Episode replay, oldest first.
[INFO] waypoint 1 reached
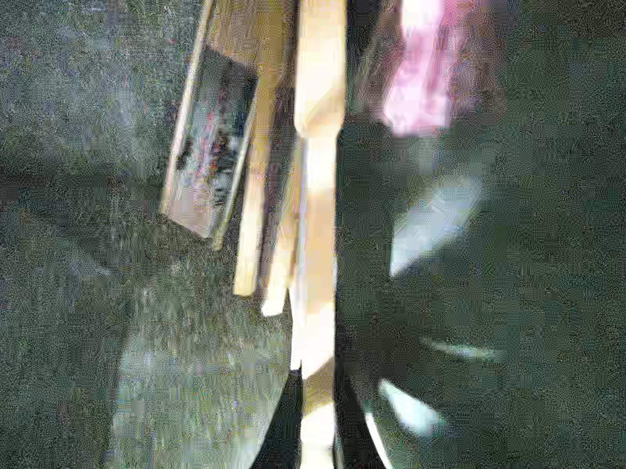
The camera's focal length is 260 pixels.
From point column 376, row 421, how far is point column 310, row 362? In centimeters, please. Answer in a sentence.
The 3D distance between point column 376, row 421 and point column 310, row 362 comes to 4.4 cm.

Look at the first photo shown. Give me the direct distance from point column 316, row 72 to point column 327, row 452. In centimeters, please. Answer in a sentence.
The vector from point column 316, row 72 to point column 327, row 452 has a length of 9.8 cm.

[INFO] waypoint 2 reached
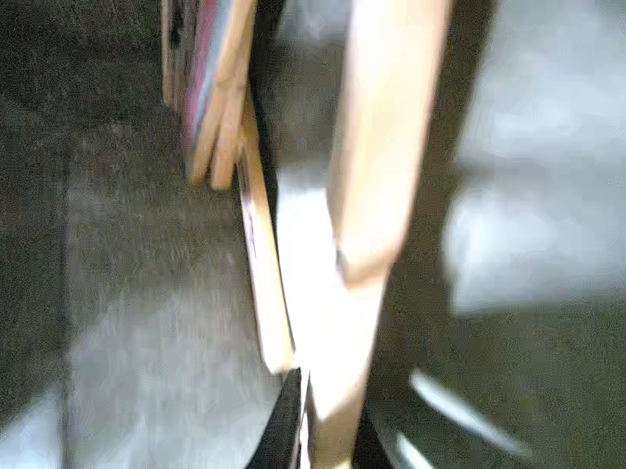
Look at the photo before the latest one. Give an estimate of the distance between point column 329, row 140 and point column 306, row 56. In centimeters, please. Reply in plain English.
Straight-line distance, point column 329, row 140 to point column 306, row 56: 2.0 cm.

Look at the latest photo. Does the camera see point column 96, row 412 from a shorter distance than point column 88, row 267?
yes

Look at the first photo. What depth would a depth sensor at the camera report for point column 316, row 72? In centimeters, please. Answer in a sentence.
The depth of point column 316, row 72 is 6.5 cm.

